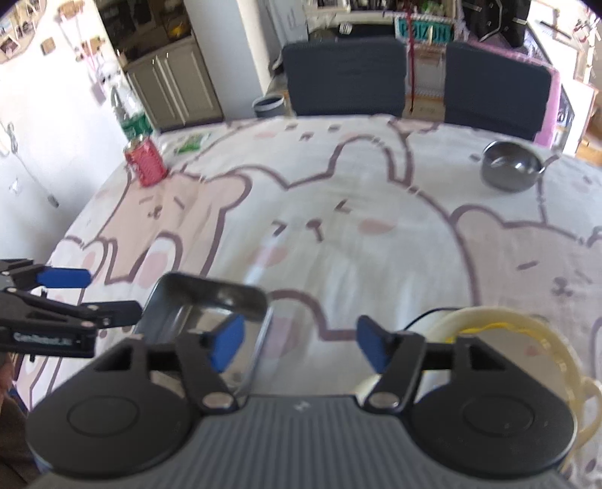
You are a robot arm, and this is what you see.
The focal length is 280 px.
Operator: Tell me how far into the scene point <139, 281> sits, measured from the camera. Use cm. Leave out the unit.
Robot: 34.6
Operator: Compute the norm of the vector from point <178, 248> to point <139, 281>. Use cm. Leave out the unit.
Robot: 7.7
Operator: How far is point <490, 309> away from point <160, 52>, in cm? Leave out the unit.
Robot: 271.6
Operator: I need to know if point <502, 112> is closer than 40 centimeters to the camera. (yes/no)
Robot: No.
